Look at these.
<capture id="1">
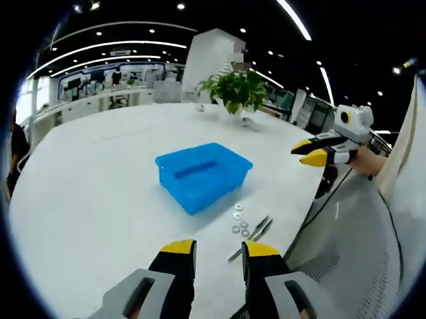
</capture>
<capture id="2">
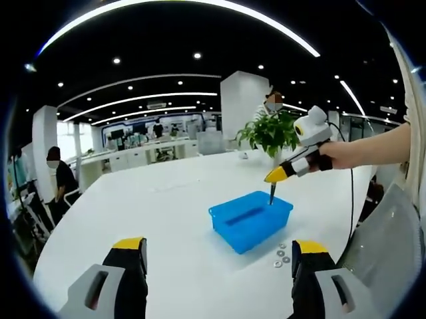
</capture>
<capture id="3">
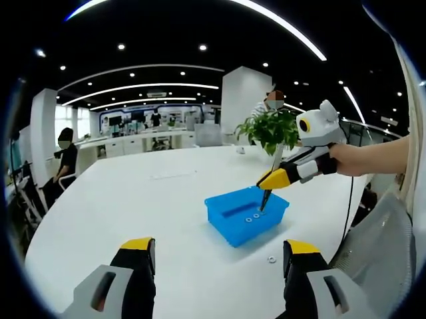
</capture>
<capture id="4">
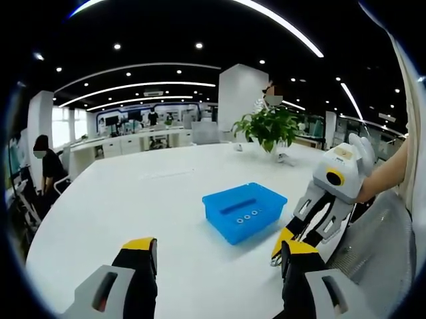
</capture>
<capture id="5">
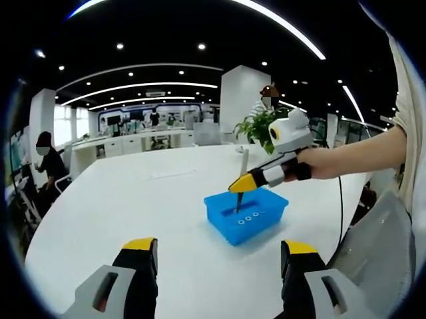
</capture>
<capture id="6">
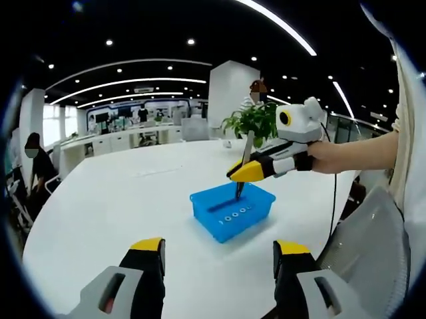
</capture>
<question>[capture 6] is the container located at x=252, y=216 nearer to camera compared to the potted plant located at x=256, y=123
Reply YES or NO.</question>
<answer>YES</answer>
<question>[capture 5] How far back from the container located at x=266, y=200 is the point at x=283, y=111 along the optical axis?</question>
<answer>34 cm</answer>
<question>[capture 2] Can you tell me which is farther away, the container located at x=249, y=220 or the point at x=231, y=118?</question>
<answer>The point at x=231, y=118</answer>
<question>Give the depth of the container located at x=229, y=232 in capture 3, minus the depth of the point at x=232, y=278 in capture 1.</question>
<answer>9 cm</answer>
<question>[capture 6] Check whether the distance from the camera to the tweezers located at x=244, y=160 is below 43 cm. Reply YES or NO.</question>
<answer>YES</answer>
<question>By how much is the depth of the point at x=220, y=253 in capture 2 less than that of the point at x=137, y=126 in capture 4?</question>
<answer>416 cm</answer>
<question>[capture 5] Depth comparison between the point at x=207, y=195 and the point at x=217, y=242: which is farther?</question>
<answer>The point at x=207, y=195</answer>
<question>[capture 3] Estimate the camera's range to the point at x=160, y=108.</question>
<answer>465 cm</answer>
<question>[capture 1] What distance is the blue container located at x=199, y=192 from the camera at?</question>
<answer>20 cm</answer>
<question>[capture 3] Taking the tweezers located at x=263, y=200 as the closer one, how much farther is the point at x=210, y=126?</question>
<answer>213 cm</answer>
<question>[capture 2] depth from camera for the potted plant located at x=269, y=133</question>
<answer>68 cm</answer>
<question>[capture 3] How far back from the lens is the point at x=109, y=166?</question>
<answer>66 cm</answer>
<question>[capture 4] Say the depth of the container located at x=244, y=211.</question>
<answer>35 cm</answer>
